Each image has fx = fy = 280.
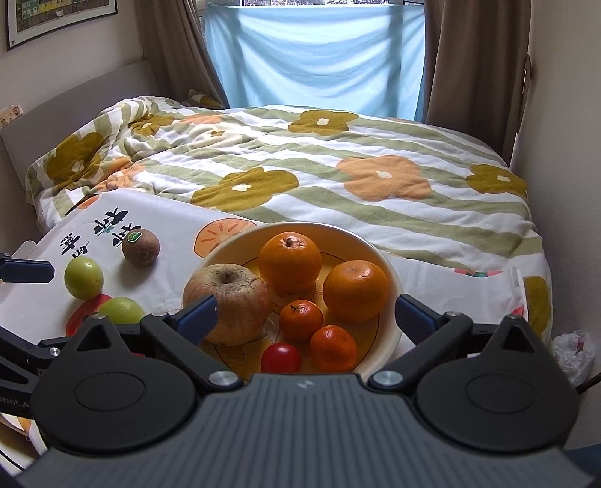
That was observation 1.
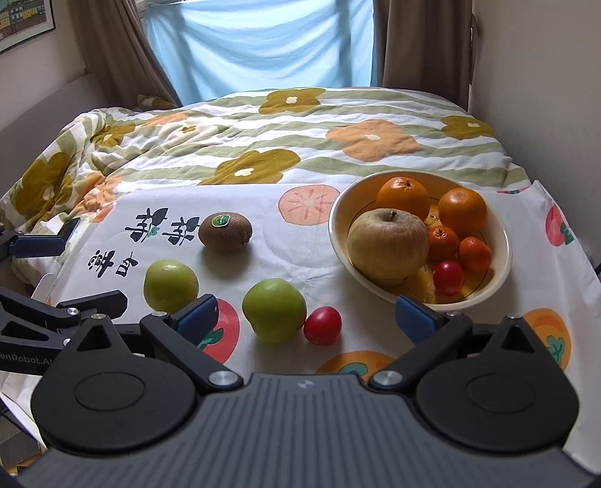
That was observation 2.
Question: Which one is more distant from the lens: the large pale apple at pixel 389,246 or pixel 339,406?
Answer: The large pale apple at pixel 389,246 sits farther back.

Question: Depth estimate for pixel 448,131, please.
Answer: About 0.844m.

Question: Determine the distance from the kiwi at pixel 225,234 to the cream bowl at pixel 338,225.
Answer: I get 0.118m.

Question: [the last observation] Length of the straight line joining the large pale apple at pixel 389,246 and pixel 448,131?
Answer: Best guess: 0.849m.

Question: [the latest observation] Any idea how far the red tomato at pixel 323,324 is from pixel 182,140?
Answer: That's roughly 0.983m.

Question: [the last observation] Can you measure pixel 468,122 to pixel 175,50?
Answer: 1.597m or so.

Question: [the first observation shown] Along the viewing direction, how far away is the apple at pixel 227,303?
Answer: 0.193m, roughly.

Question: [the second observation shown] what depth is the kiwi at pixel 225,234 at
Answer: The camera is 0.287m from the kiwi at pixel 225,234.

